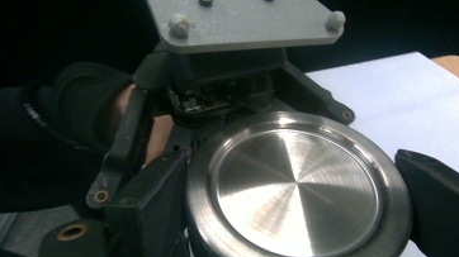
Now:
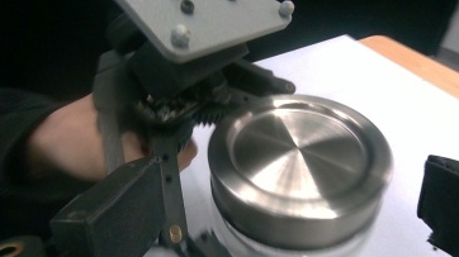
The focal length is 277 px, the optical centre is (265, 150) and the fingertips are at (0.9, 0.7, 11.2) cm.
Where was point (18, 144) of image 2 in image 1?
[102, 110]
